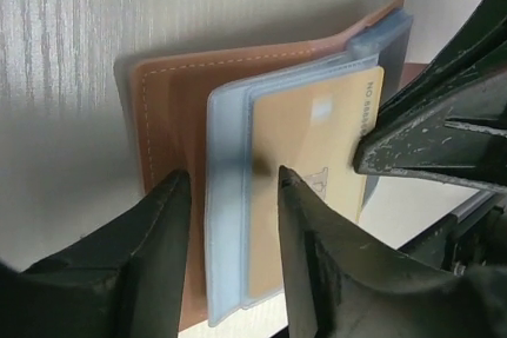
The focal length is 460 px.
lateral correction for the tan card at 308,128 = right
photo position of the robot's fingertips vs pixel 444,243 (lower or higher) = higher
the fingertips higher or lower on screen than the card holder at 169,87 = lower
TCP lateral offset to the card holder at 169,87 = 1.9 cm left
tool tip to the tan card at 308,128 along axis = 1.7 cm
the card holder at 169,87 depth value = 14.1 cm
